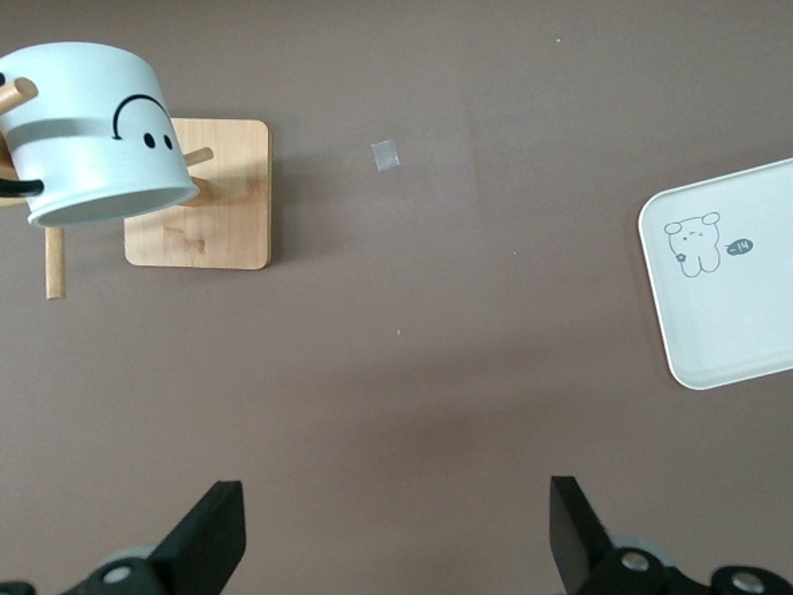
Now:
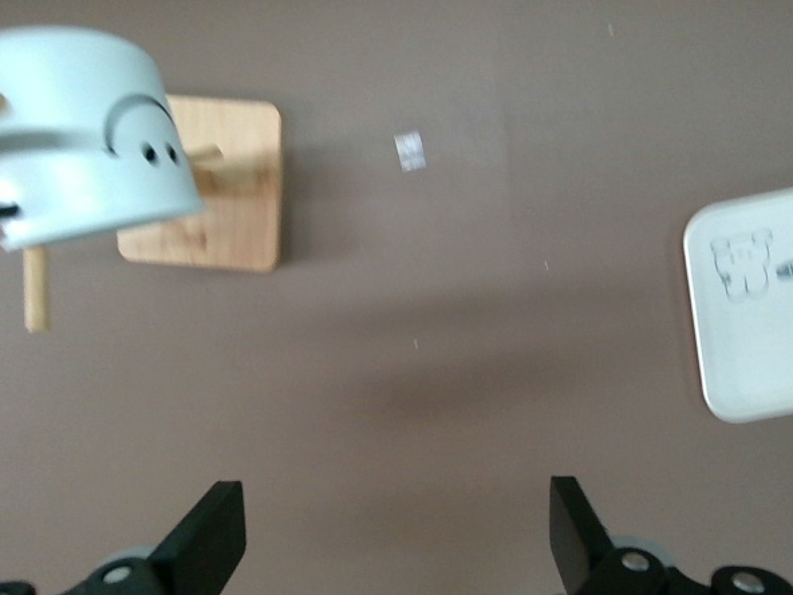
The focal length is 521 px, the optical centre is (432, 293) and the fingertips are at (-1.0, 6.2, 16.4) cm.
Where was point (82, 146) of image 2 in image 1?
[94, 134]
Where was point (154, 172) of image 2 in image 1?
[153, 155]
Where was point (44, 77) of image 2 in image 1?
[65, 78]
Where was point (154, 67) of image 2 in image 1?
[154, 75]
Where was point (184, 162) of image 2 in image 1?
[178, 151]
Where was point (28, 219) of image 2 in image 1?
[48, 193]
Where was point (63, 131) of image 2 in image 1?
[79, 120]
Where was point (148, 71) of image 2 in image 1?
[149, 78]
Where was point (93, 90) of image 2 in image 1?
[104, 90]
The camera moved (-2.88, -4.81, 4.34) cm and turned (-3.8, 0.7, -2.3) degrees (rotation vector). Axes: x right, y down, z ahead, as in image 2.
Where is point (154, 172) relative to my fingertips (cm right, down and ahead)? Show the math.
Match in image 1: (153, 155)
Lens distortion: small
Corrected for the turn = (153, 155) rotated by (3.8, -0.7, 2.3) degrees = (145, 105)
Shift in y = 105 - 172 = -67 px
Pixels from centre = 105 - 293 = -188 px
Depth = (focal length * move down - pixels from centre * move ahead) / shift = (521 * (-4.81) - (-188) * 4.34) / (-67) = (-2506.01 - (-815.92)) / (-67) = -1690.09 / (-67) = 25.2 cm
Right of the camera ~ -13.6 cm
Down from the camera ~ -5.9 cm
From the fingertips = (right, down, depth) - fingertips = (-13.6, -5.9, 25.2) - (-1.0, 6.2, 16.4) = (-12.6, -12.1, 8.8) cm
Would closing now pinch that exact spot? no
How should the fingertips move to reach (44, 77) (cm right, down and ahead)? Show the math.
Match in image 1: (65, 78)
Lens distortion: small
Corrected for the turn = (65, 78) rotated by (3.8, -0.7, 2.3) degrees = (54, 19)
Shift in y = 19 - 77 = -58 px
Pixels from centre = 19 - 293 = -274 px
Depth = (focal length * move down - pixels from centre * move ahead) / shift = (521 * (-4.81) - (-274) * 4.34) / (-58) = (-2506.01 - (-1189.16)) / (-58) = -1316.85 / (-58) = 22.7 cm
Right of the camera ~ -17.1 cm
Down from the camera ~ -9.6 cm
From the fingertips = (right, down, depth) - fingertips = (-17.1, -9.6, 22.7) - (-1.0, 6.2, 16.4) = (-16.1, -15.8, 6.3) cm
Would closing now pinch that exact spot? no
